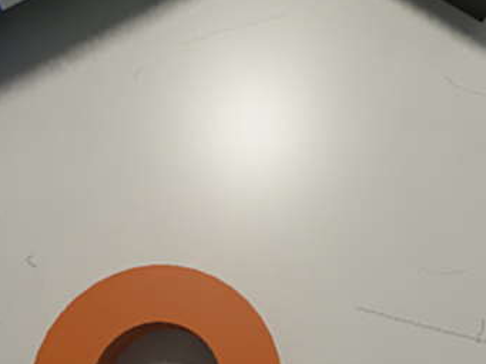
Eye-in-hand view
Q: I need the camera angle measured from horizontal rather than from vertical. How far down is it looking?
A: 68°
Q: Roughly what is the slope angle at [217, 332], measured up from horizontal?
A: 0°
